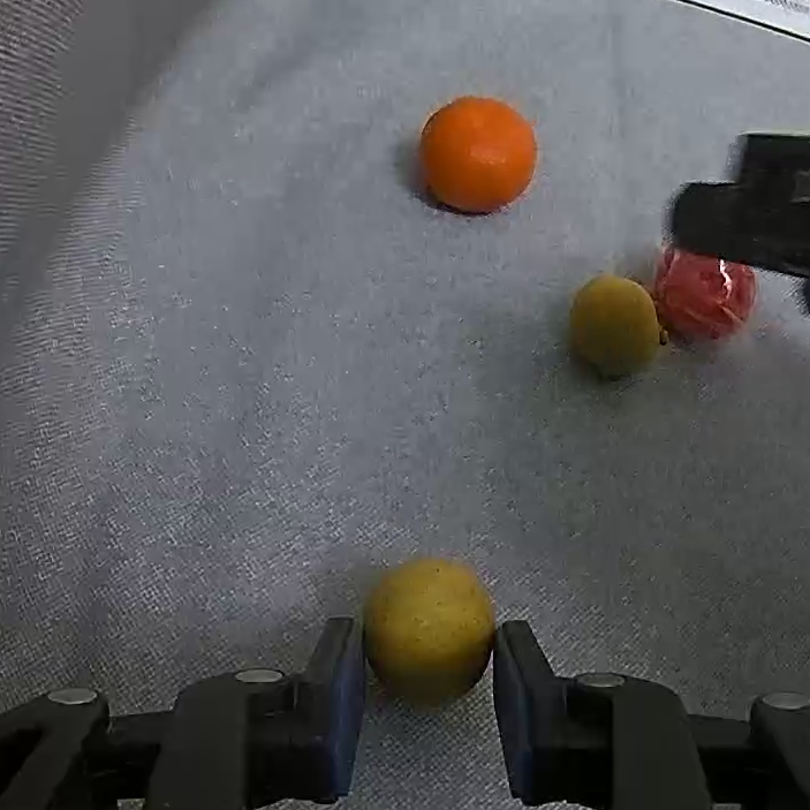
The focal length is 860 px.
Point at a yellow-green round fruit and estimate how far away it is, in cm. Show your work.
Position in the image: (430, 622)
Edges: (428, 559), (428, 705)
Size in pixels = 705 - 559 = 146 px
True size ≈ 2.6 cm
Depth = focal length · true size / size in pixels = 860 · 2.6 / 146 = 15.3 cm
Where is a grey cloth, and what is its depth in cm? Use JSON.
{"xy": [7, 316], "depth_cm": 16.7}
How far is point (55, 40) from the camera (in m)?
0.138
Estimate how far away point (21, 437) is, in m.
0.185
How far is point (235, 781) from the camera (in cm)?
7.9
